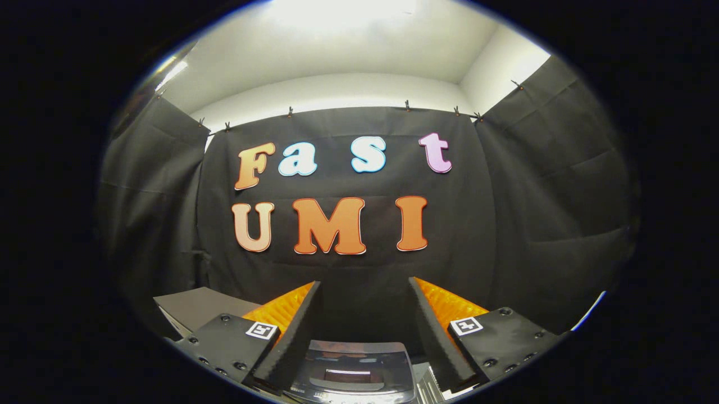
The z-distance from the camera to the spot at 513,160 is 78 centimeters.
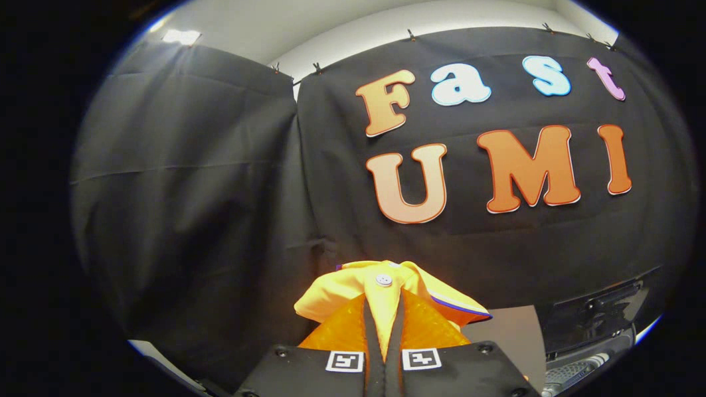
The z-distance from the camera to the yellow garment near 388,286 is 13 centimeters.
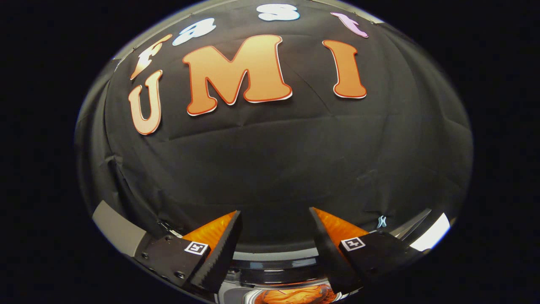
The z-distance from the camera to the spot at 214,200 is 58 centimeters.
